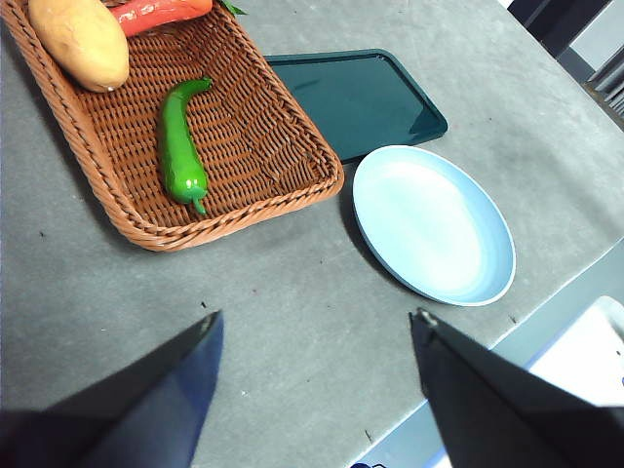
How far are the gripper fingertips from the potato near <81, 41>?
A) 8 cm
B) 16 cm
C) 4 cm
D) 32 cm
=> D
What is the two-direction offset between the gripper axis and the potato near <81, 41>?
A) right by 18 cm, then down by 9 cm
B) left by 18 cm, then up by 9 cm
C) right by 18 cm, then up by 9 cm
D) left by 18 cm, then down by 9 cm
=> B
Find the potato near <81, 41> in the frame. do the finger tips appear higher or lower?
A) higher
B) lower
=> B
